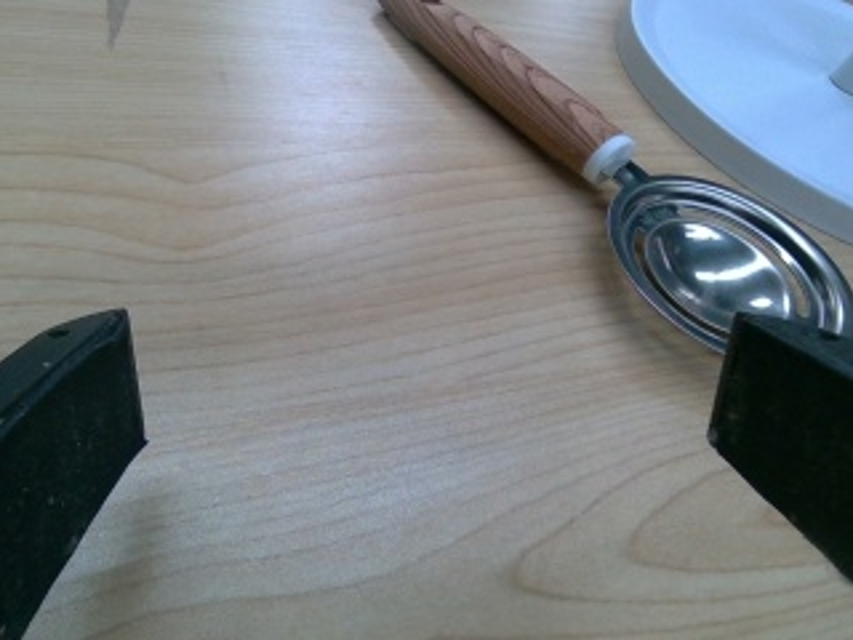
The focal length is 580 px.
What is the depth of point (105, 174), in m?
0.157
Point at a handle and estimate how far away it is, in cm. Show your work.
Pixel: (531, 100)
Opposite edges: (487, 102), (524, 54)
Span in the image = √((524 - 487)² + (102 - 54)²) = 61 px
Physical span ≈ 2.0 cm
Distance from the camera = focal length · physical span / span in the image = 580 · 2.0 / 61 = 19.0 cm
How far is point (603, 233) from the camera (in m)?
0.181
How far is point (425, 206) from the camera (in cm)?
17.3
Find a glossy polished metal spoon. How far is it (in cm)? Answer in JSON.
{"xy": [715, 257], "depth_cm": 16.8}
